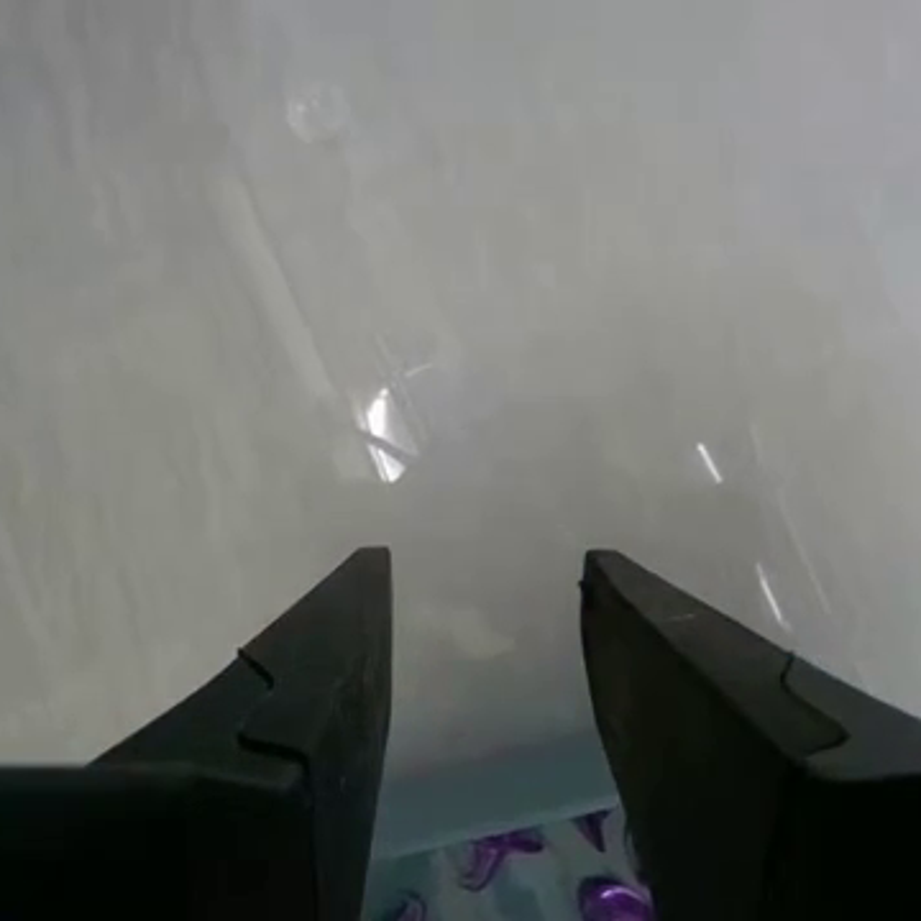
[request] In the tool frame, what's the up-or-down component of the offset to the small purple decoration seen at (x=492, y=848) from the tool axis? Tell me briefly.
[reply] Around 4 inches down, I think.
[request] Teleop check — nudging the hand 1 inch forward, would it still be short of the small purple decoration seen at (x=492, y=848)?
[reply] yes
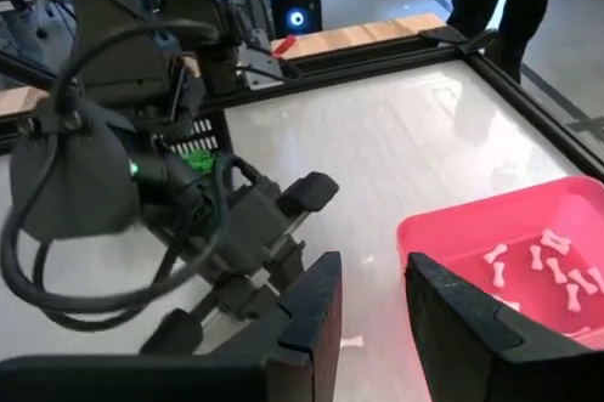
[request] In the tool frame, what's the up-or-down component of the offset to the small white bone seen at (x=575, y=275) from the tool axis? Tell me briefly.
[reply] Around 5 inches down, I think.
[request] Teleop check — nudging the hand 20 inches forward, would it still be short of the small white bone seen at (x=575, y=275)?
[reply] no
